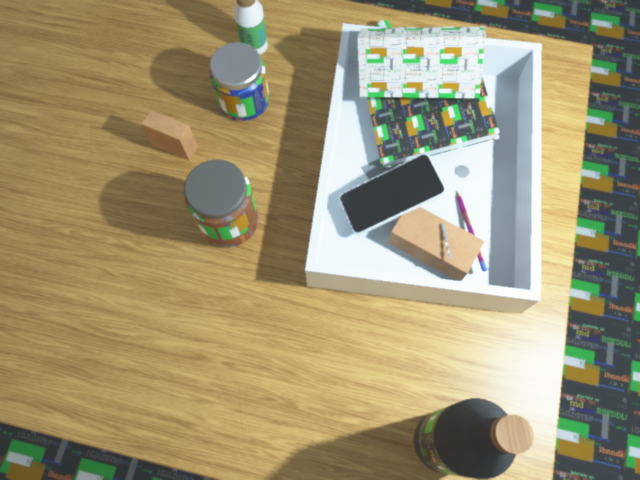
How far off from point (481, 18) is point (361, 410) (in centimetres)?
162.1

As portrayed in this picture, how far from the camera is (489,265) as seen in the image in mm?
818

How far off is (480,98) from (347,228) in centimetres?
27.2

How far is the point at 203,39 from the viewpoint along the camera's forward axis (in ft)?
3.168

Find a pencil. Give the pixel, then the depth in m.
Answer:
(470, 229), 0.819 m

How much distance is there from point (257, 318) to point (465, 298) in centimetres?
28.4

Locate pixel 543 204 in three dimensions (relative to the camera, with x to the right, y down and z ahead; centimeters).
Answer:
(33.2, -5.3, 85.3)

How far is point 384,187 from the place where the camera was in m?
0.813

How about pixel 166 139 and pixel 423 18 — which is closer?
pixel 166 139

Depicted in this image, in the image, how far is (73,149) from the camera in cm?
89.4

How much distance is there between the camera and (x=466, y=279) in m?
0.811

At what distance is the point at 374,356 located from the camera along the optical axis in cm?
77.7

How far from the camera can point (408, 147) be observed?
2.775 feet

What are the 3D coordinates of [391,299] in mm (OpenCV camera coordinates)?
(100, 83, 805)

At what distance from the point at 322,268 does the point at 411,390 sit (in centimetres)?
20.2

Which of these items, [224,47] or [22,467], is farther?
[22,467]

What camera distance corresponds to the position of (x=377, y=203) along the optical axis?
31.87 inches

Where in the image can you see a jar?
[239,81]

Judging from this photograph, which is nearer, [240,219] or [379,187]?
[240,219]
